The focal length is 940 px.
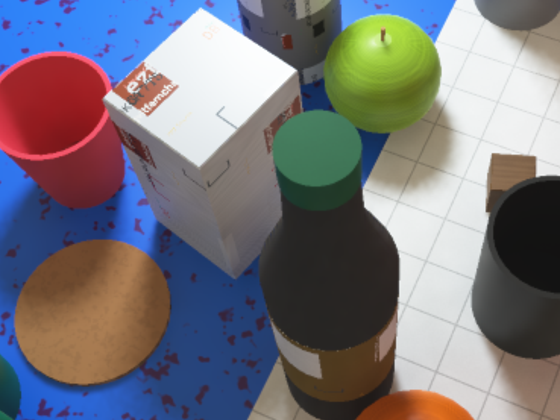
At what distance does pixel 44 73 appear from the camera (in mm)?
555

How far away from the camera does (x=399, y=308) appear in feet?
1.74

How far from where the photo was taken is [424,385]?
1.665 feet

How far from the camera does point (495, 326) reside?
1.626ft

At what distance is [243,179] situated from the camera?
0.48 m

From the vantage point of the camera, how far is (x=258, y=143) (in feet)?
1.55

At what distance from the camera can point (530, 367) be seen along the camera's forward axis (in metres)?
0.51
